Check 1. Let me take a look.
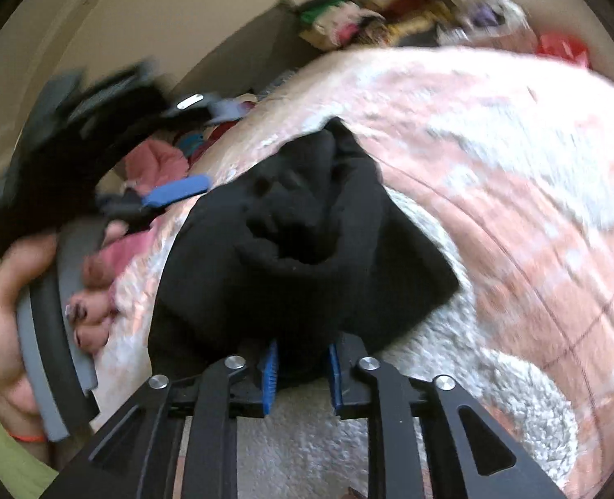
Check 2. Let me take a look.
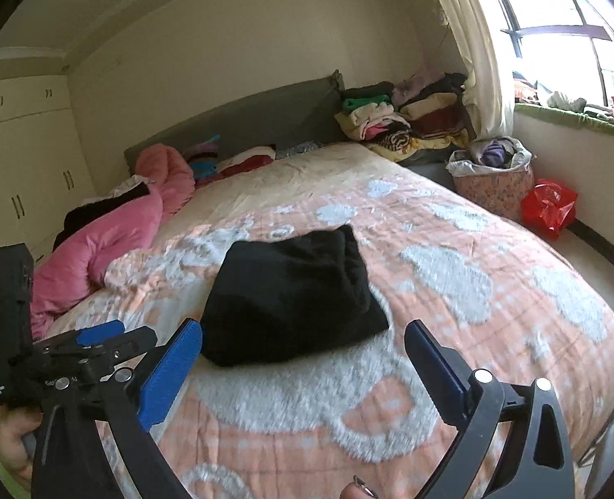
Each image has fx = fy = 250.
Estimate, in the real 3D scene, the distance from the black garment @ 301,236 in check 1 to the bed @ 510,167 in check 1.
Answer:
It comes to 6 in.
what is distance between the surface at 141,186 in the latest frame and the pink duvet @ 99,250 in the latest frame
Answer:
17 in
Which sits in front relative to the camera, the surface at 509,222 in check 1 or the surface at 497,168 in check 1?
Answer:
The surface at 509,222 in check 1 is closer.
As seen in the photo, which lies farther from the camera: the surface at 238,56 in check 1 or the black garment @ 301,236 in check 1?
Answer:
The surface at 238,56 in check 1, I'd say.
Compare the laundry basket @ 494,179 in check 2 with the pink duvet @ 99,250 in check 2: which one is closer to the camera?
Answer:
Going with the pink duvet.
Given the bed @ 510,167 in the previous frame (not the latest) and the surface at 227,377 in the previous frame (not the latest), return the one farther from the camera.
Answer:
The bed @ 510,167 in the previous frame (not the latest) is the more distant one.
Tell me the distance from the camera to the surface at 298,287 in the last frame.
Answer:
Close to 10 in.
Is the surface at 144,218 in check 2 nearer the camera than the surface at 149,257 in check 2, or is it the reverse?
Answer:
The surface at 149,257 in check 2 is closest.
